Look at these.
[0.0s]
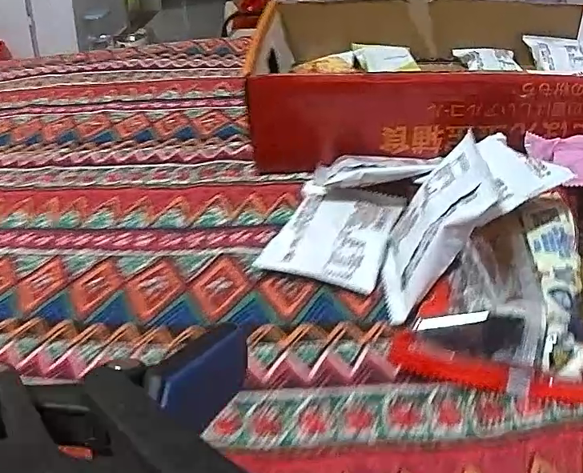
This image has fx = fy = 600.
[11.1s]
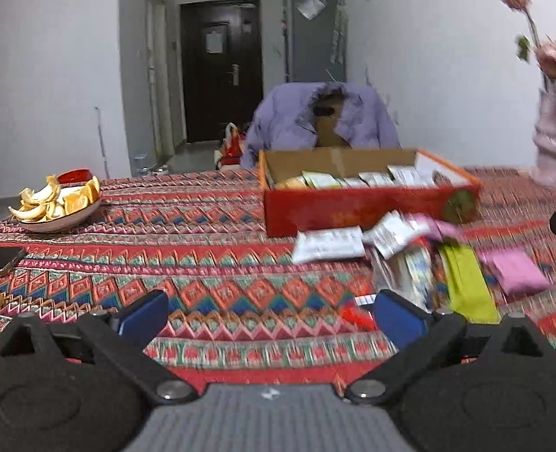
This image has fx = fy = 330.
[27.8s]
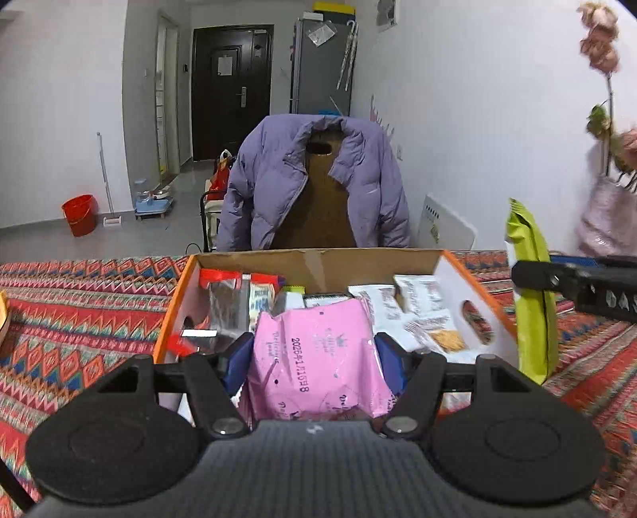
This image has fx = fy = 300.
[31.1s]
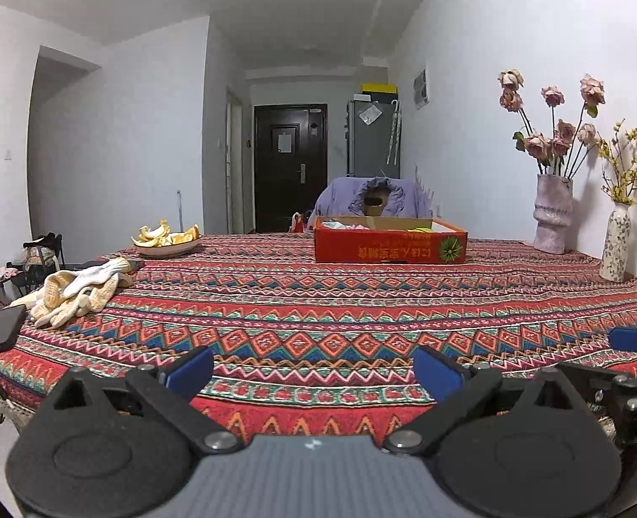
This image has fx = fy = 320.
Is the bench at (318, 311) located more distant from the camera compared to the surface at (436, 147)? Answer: no
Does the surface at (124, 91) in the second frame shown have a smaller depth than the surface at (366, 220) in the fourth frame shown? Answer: no
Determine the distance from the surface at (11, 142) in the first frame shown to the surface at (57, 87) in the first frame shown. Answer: 12.9 cm
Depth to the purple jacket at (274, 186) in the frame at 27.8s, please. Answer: 97.7 cm
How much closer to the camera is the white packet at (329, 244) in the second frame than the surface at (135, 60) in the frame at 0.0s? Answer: 22.5 cm
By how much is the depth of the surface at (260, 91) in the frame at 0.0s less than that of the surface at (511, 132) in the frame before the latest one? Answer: 38.6 cm
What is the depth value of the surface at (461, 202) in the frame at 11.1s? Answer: 43.3 cm
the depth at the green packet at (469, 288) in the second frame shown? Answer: 28.8 cm
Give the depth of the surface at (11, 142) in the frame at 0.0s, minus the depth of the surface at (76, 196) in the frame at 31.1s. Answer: -230.3 cm
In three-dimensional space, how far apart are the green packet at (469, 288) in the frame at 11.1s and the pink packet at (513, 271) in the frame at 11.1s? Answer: 8.2 cm
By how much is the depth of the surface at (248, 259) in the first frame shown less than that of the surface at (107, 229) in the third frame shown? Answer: 179.0 cm
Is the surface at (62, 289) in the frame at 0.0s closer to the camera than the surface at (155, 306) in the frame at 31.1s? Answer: yes
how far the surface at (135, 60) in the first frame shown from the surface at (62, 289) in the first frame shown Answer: 37.9 cm
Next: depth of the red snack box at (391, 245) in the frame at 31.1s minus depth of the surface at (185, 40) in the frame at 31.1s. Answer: -179.5 cm
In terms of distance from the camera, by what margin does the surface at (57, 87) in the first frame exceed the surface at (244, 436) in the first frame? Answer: 35.7 cm
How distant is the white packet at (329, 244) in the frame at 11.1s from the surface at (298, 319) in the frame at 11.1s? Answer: 12.5 cm
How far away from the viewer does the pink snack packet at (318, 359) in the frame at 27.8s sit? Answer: 12.8 cm
